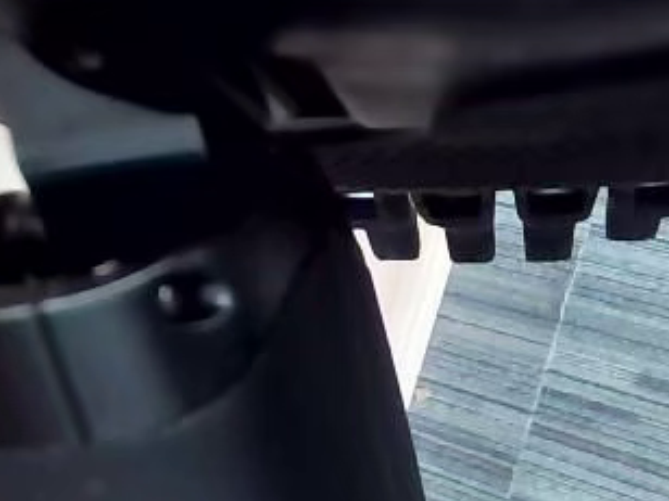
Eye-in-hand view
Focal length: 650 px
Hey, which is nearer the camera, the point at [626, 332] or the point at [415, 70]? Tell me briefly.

Going with the point at [415, 70].

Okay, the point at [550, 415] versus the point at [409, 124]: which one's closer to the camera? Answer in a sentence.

The point at [409, 124] is closer to the camera.

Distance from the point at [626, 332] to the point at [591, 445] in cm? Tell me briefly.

~10.7 cm

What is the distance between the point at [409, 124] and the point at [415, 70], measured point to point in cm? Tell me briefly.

~0.8 cm

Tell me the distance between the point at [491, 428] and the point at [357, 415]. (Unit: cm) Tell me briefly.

About 55.7 cm.

